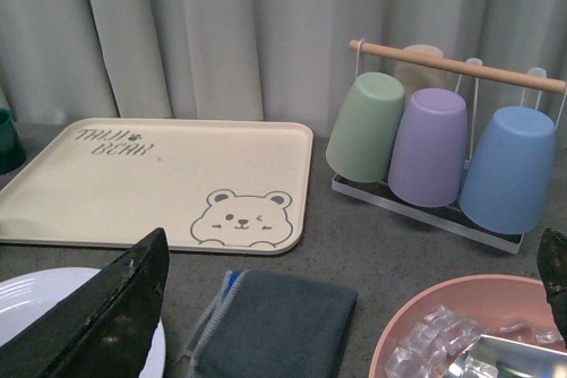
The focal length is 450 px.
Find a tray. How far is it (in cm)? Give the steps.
Location: (222, 183)
Endpoints: (15, 176), (306, 190)
Size in the image = sqrt((306 - 15)^2 + (190 - 176)^2) = 291 px
Real size ≈ 39.1 cm
Distance = focal length * real size / size in the image = 450 * 39.1 / 291 = 60.5 cm
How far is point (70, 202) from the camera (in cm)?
56.3
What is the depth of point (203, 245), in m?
0.493
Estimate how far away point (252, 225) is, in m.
0.520
